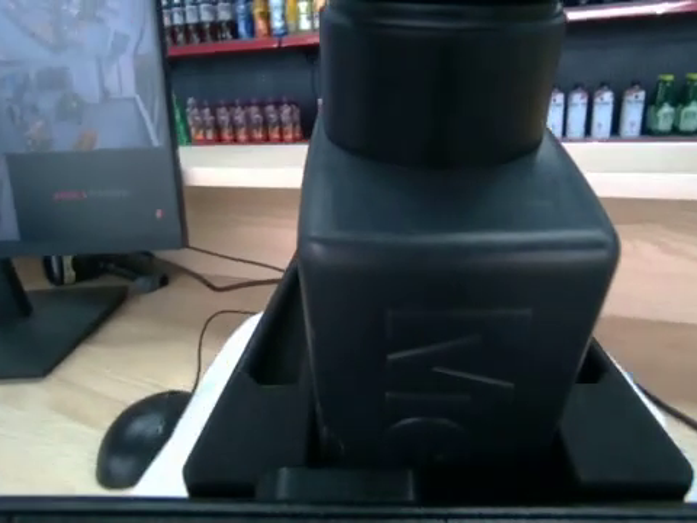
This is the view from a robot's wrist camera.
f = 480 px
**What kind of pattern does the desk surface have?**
The desk has a light wood-grain pattern.

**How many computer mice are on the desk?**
There is one computer mouse on the desk.

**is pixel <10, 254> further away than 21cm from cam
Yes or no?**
Yes

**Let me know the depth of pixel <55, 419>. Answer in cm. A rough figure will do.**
41

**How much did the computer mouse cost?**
Can't tell from the photo.

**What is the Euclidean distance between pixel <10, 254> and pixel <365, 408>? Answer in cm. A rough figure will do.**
54

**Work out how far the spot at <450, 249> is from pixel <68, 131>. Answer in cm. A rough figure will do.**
51

